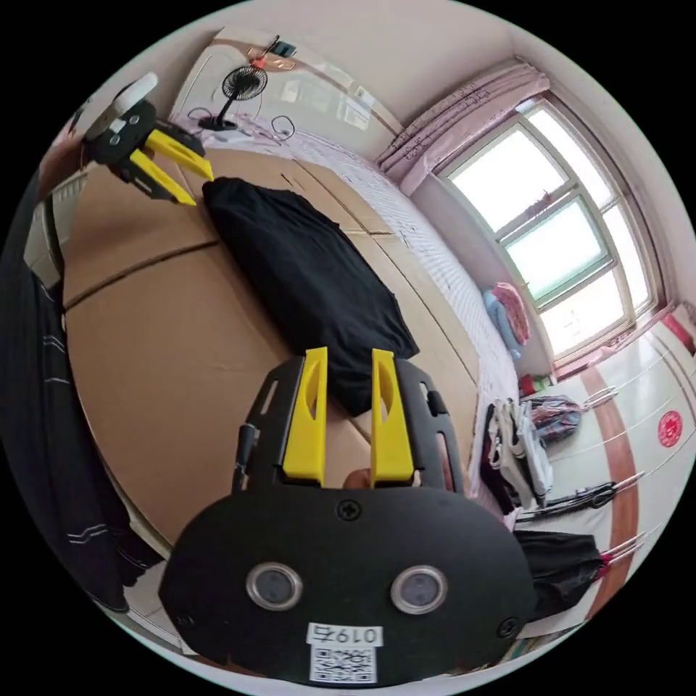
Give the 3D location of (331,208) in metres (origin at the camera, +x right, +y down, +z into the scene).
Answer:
(-0.081, -0.601, 0.719)

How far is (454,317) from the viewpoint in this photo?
1.020 metres

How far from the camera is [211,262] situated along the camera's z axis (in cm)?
29.4

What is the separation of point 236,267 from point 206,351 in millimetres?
177

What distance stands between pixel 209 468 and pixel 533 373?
12.387 ft

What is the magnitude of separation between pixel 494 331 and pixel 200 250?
234.5 centimetres

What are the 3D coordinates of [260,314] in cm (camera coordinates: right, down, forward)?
(-15.3, -6.6, 32.0)

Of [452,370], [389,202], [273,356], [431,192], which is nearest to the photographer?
[273,356]

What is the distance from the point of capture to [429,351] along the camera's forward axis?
67.4cm

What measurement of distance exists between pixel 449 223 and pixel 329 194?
225.1cm

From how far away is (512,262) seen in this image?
2.143 metres

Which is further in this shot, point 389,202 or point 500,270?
point 500,270

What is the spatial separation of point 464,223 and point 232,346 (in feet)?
9.979

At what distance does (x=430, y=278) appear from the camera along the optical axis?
1.019 m

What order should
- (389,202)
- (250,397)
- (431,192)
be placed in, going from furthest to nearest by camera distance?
1. (431,192)
2. (389,202)
3. (250,397)

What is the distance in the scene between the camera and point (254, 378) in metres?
0.272

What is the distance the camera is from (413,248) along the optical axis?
4.022 feet

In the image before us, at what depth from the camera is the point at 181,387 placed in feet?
0.672

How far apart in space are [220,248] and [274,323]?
19.5 cm

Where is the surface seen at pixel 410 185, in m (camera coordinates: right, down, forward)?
(0.791, -2.235, 2.096)

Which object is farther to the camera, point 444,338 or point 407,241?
point 407,241

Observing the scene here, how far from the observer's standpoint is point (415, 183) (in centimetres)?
206.5
